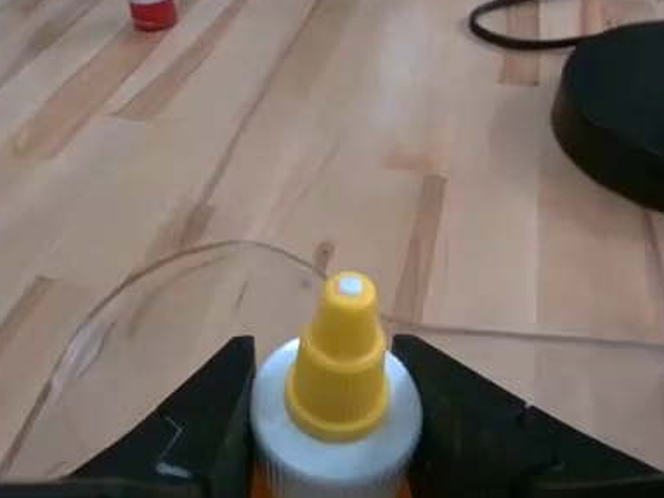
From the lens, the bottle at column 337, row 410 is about 7.8 centimeters away.
